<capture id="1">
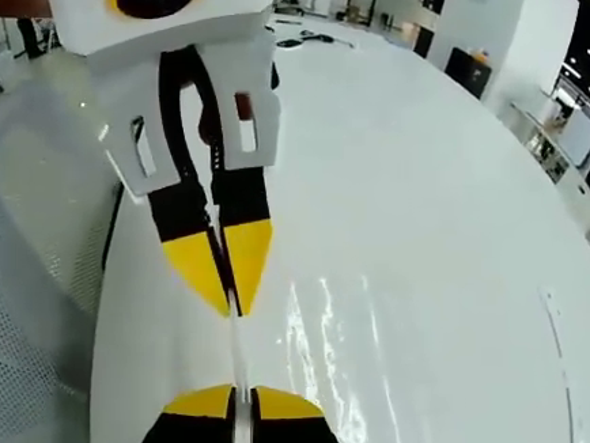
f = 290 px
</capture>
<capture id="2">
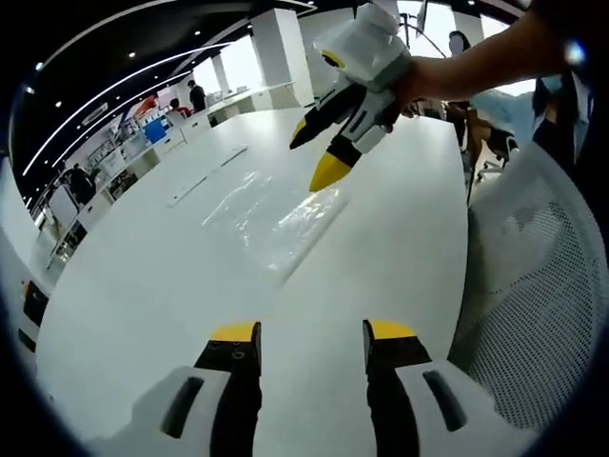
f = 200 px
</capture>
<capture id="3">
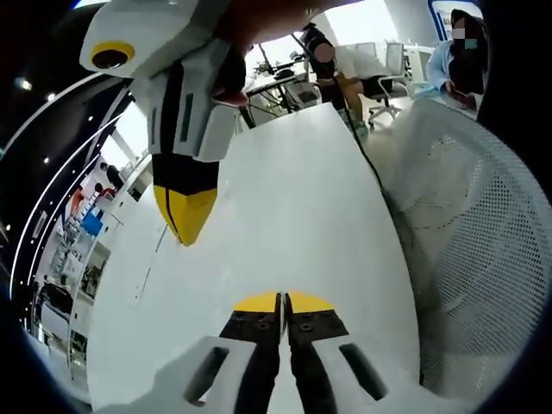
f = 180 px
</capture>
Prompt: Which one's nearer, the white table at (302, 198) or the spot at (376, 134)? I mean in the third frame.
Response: white table at (302, 198)

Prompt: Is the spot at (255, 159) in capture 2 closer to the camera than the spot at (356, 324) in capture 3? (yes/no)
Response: no

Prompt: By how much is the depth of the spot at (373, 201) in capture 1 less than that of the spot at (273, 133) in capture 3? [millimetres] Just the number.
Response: 279

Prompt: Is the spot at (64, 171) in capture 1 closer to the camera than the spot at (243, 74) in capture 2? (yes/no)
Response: yes

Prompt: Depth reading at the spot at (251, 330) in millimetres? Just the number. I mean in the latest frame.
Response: 64

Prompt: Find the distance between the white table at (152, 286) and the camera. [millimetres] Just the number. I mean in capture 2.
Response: 255

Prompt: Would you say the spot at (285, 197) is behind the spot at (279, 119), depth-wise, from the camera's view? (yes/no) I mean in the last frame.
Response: no

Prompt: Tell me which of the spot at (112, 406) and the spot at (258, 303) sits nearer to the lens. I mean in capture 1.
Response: spot at (112, 406)

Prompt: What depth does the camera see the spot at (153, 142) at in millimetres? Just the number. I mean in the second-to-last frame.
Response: 1697

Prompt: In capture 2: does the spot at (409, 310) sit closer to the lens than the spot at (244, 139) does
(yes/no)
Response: yes

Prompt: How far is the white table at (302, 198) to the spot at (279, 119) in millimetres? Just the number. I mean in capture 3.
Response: 522

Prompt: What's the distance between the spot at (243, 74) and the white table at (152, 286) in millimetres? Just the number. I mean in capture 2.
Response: 5785

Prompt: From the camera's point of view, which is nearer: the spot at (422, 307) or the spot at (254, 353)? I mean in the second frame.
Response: spot at (254, 353)

